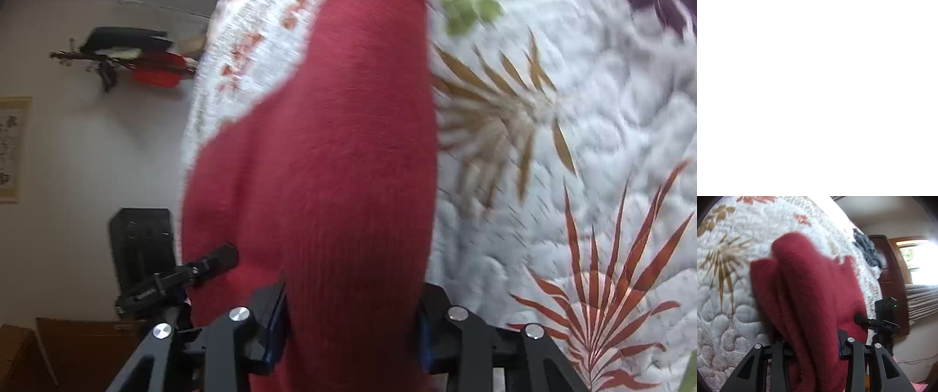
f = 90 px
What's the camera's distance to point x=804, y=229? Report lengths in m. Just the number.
0.186
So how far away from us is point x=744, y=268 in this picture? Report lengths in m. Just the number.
0.075
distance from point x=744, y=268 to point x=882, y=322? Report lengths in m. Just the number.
0.244
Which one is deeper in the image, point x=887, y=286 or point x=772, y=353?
point x=887, y=286
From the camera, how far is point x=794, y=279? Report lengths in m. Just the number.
0.067
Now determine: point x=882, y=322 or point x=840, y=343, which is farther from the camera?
point x=882, y=322
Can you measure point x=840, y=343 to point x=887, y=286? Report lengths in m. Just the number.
1.347
